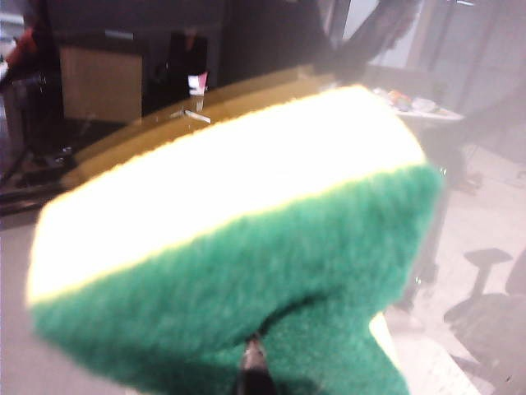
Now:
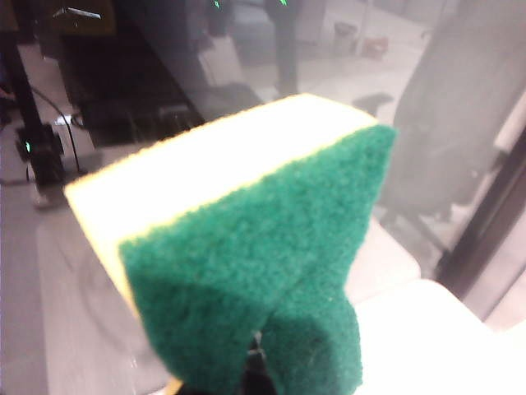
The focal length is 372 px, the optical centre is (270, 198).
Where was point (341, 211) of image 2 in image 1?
moved
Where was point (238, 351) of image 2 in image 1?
moved
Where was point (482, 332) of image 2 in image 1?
out of view
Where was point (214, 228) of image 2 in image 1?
moved
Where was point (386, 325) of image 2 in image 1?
out of view
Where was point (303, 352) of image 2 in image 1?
moved
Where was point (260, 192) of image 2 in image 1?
moved
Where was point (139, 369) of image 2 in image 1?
out of view
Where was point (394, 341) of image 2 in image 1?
out of view
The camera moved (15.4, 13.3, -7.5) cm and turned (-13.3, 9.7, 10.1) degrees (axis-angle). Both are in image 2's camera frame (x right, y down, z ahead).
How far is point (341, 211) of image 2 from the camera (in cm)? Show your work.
Same point in image 1: it moved, so can't triangulate
Estimated depth ~ 8.7 cm
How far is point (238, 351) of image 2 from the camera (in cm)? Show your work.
Same point in image 1: it moved, so can't triangulate
Estimated depth ~ 8.1 cm
